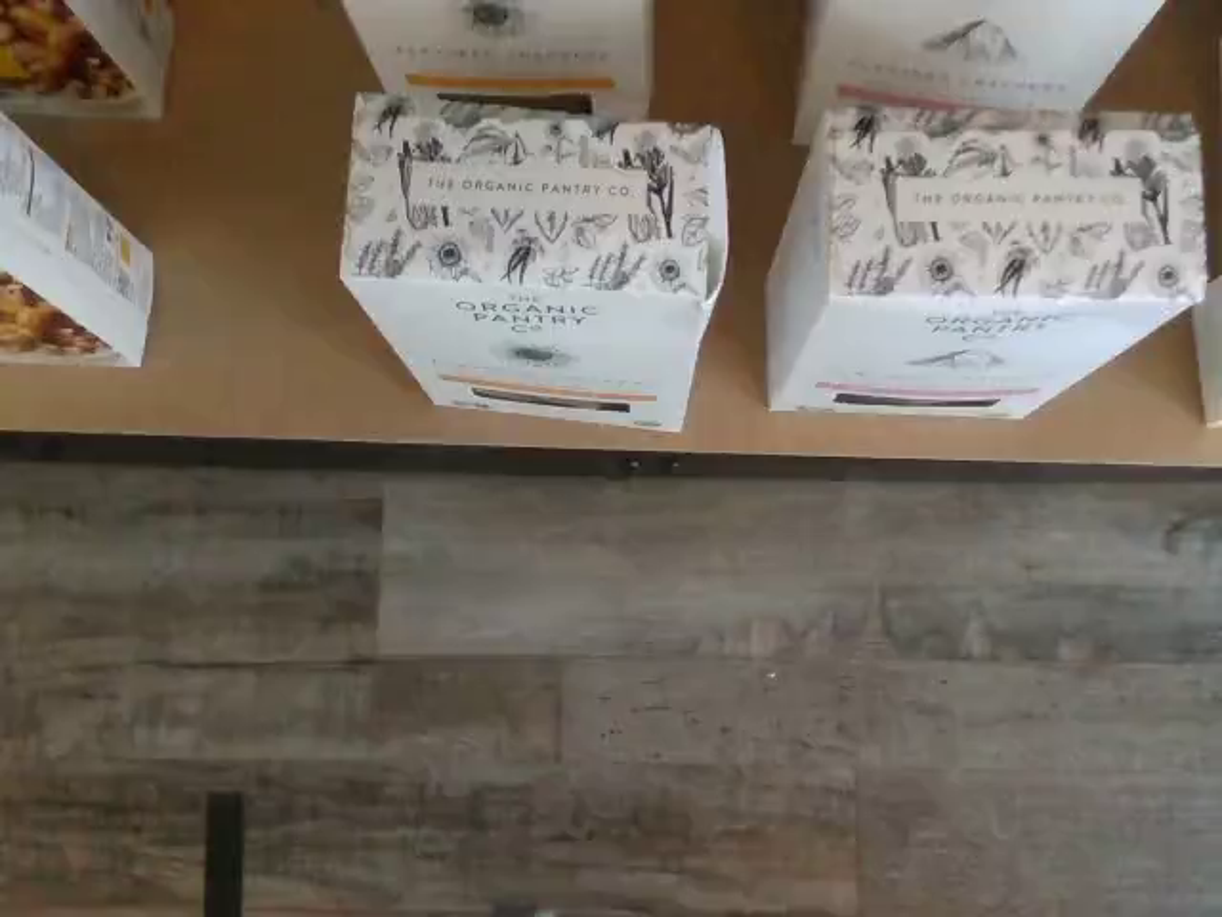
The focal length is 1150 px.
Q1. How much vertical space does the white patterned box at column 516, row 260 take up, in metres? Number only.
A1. 0.191

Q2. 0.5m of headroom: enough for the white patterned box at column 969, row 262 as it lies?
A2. Yep

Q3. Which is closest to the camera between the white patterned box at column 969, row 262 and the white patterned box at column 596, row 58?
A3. white patterned box at column 969, row 262

